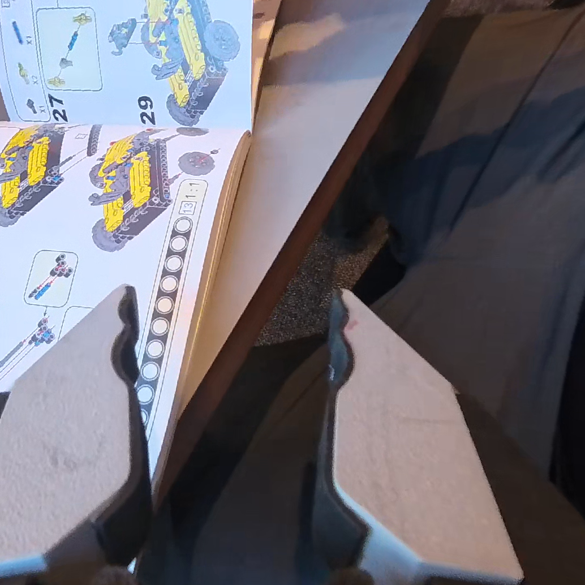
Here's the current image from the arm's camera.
Q: I need to know which of the spot at x=395, y=301 and the spot at x=335, y=560 is farther from the camera.
A: The spot at x=395, y=301.
Q: I need to know which of the spot at x=235, y=382 and the spot at x=99, y=332 is farther from the camera.
A: The spot at x=235, y=382.
Q: I need to know which of the spot at x=120, y=386 and the spot at x=231, y=61 is farther from the camera.
A: The spot at x=231, y=61.
Q: Can you measure the spot at x=335, y=560 to the spot at x=395, y=301?
A: 232 mm.
